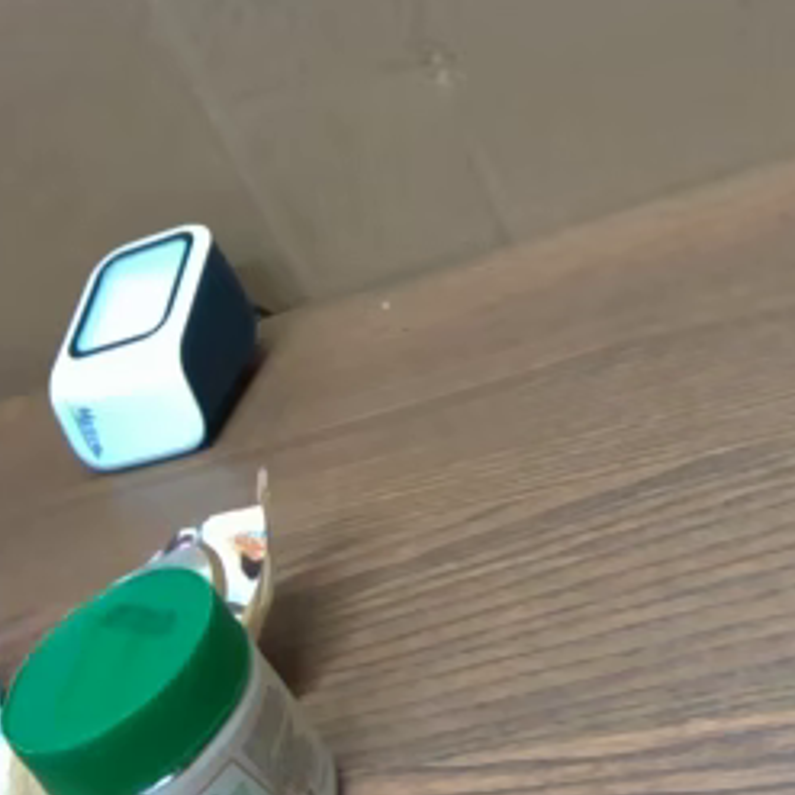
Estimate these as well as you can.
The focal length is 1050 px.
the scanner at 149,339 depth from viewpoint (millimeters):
569
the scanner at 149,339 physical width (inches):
5.0
